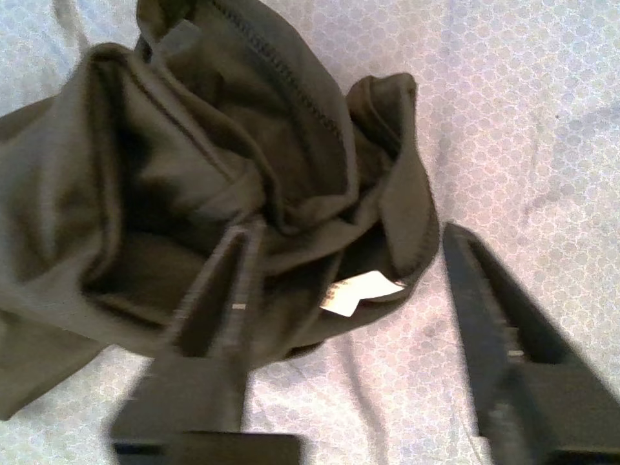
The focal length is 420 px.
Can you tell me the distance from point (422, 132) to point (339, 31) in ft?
0.23

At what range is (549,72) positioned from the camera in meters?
0.23

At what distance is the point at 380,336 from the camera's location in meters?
0.23

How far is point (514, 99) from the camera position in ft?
0.74

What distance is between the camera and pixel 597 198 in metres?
0.23

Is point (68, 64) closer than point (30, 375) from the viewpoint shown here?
No

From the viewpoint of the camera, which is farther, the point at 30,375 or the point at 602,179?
the point at 602,179

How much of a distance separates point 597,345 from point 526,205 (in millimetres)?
91

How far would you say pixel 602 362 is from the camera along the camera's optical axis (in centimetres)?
23.3

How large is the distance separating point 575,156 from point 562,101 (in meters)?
0.03

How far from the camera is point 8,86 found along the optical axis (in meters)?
0.23

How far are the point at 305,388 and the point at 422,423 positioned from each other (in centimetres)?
6.9

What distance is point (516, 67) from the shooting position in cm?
22.5

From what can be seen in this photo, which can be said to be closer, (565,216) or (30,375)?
(30,375)

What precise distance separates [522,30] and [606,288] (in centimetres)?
15.1

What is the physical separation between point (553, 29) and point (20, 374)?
0.979 feet

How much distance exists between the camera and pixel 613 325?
232 mm

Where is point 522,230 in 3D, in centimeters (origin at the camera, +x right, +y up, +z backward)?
(11.8, 0.1, -23.0)

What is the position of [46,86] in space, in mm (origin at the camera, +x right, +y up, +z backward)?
(-147, 81, -234)

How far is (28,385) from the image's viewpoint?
0.16 meters

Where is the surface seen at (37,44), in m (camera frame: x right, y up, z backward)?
(-0.151, 0.104, -0.233)
